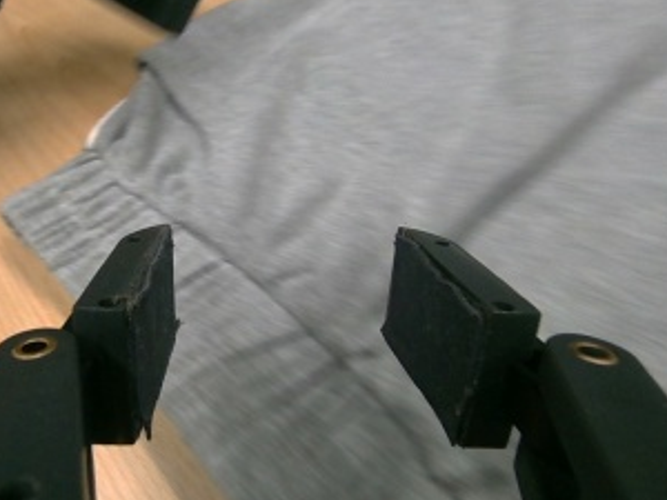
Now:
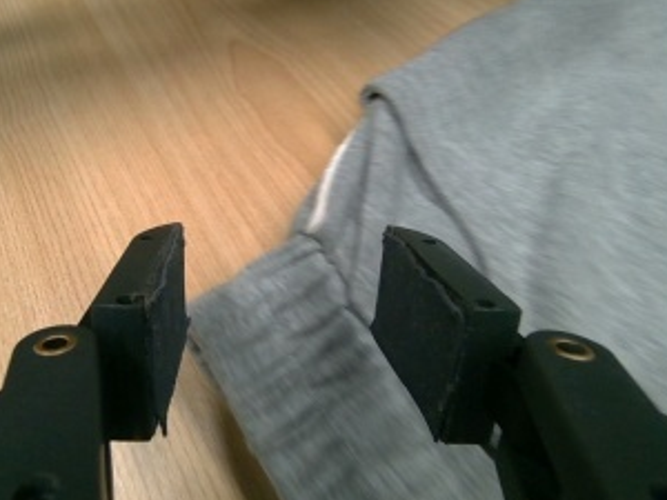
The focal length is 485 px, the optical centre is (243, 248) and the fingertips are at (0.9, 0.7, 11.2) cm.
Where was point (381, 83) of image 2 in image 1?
[144, 55]
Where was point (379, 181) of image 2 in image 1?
[140, 112]
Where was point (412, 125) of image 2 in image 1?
[167, 76]
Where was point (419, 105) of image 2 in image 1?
[171, 64]
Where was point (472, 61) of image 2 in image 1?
[210, 31]
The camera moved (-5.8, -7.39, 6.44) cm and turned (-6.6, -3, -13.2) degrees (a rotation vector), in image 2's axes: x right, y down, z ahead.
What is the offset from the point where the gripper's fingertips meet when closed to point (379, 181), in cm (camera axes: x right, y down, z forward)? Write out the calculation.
Match in image 1: (140, 112)
Lens distortion: small
Corrected for the turn = (140, 112) rotated by (6.6, 3, 13.2) degrees = (204, 33)
Shift in x = 204 - 379 = -175 px
Pixels from centre = 204 - 243 = -39 px
Depth = (focal length * move right - pixels from centre * move ahead) / shift = (485 * (-5.8) - (-39) * 6.44) / (-175) = (-2813 - (-251.16)) / (-175) = -2561.84 / (-175) = 14.6 cm
Right of the camera = (x - centre x) * depth / focal length = (379 - 243) * 14.6 / 485 = 4.1 cm
Down from the camera = (y - centre y) * depth / focal length = (181 - 248) * 14.6 / 485 = -2.0 cm
From the fingertips = (right, down, depth) - fingertips = (4.1, -2.0, 14.6) - (0.9, 0.7, 11.2) = (3.2, -2.7, 3.4) cm
Between the fingers? no
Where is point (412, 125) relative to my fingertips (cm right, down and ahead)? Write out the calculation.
Match in image 1: (167, 76)
Lens distortion: small
Corrected for the turn = (167, 76) rotated by (6.6, 3, 13.2) degrees = (239, 1)
Shift in x = 239 - 412 = -173 px
Pixels from centre = 239 - 243 = -4 px
Depth = (focal length * move right - pixels from centre * move ahead) / shift = (485 * (-5.8) - (-4) * 6.44) / (-173) = (-2813 - (-25.76)) / (-173) = -2787.24 / (-173) = 16.1 cm
Right of the camera = (x - centre x) * depth / focal length = (412 - 243) * 16.1 / 485 = 5.6 cm
Down from the camera = (y - centre y) * depth / focal length = (125 - 248) * 16.1 / 485 = -4.1 cm
From the fingertips = (right, down, depth) - fingertips = (5.6, -4.1, 16.1) - (0.9, 0.7, 11.2) = (4.7, -4.8, 4.9) cm
Between the fingers? no
